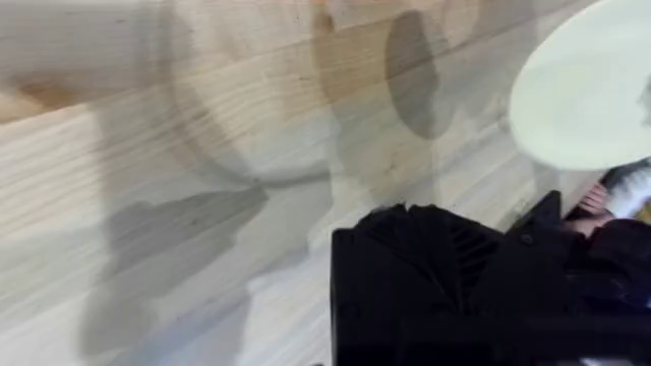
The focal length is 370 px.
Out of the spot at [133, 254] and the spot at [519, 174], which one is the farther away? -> the spot at [519, 174]
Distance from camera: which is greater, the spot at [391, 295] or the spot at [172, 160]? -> the spot at [172, 160]
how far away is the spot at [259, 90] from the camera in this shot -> 23.5 cm
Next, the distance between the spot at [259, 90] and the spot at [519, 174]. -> 37.6 cm
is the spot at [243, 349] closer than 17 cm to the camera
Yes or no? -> no
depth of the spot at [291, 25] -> 23.8 cm
